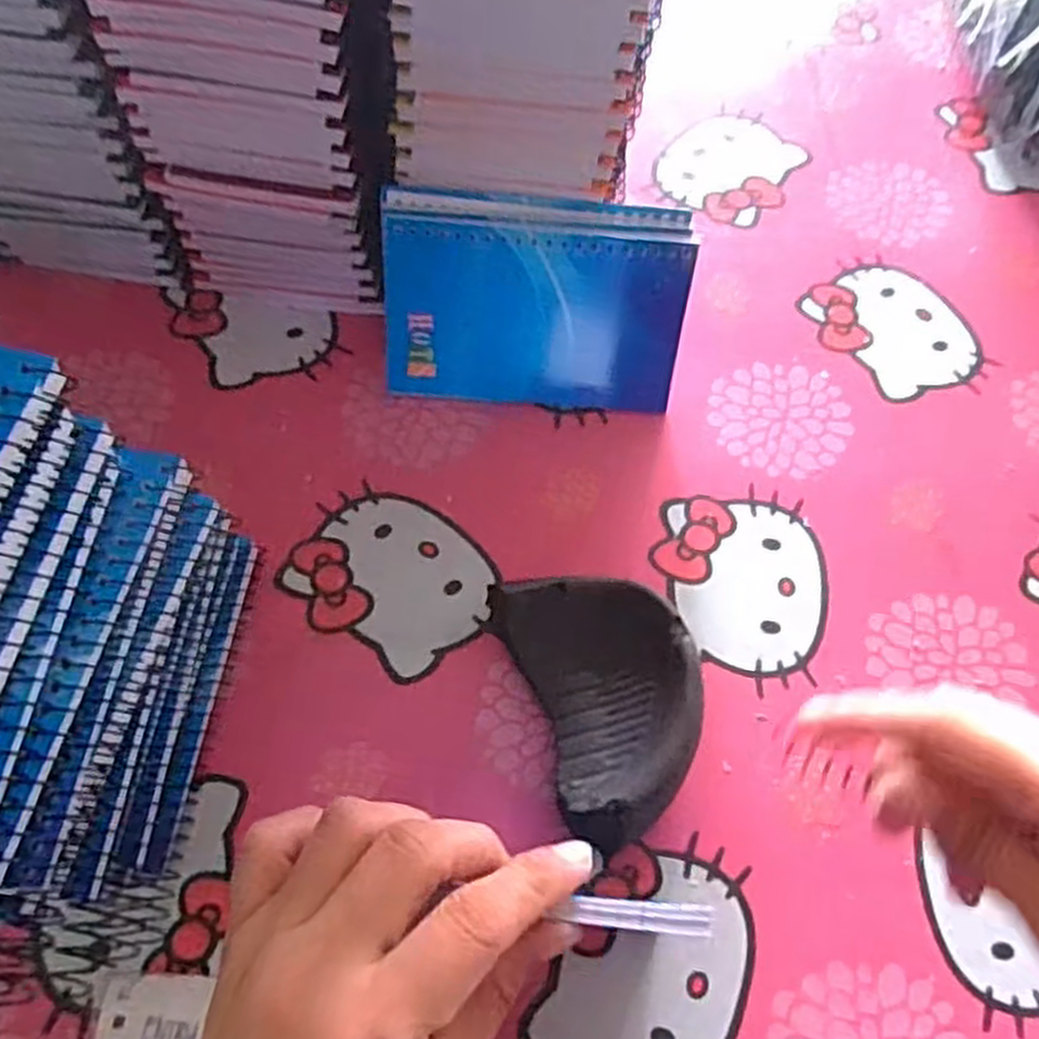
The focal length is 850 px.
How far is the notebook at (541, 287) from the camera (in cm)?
37.7
